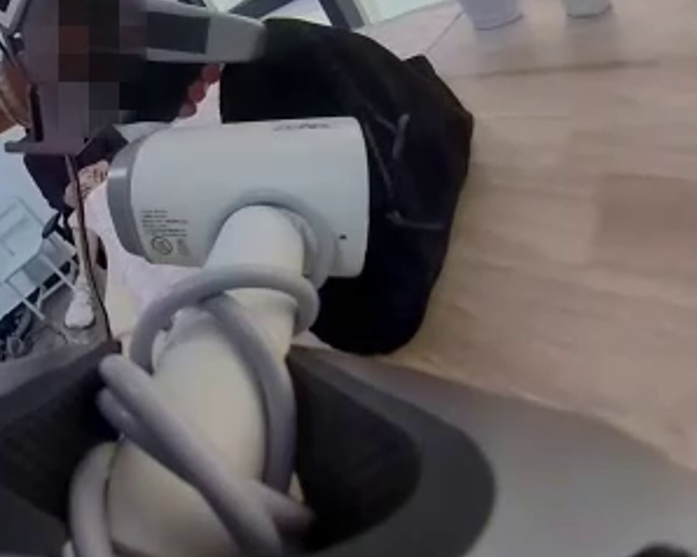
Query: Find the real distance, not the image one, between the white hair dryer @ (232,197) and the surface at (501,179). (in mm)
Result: Somewhere around 227 millimeters.
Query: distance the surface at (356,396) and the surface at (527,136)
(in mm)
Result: My estimate is 290 millimeters.
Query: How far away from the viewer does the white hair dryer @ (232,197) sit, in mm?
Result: Maybe 115 millimeters.
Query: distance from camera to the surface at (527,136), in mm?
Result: 289 millimeters.
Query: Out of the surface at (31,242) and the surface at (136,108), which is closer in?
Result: The surface at (136,108) is closer.
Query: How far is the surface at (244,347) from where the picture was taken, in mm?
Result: That's 89 millimeters.
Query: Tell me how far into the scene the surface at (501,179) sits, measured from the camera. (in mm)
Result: Roughly 274 millimeters from the viewpoint.
